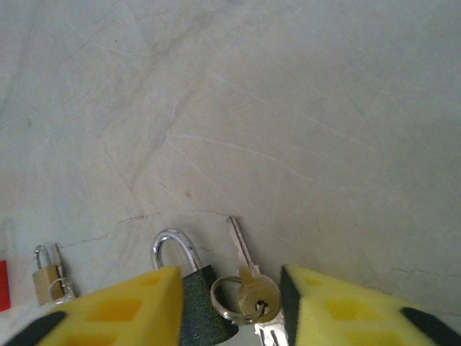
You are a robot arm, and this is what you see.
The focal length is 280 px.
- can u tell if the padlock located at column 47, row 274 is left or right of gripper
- For the padlock located at column 47, row 274, it's left.
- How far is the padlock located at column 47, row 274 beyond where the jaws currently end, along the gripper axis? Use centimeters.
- That'd be 8 cm.
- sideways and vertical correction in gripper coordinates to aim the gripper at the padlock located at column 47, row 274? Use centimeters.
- Shift 13 cm left and 8 cm down.
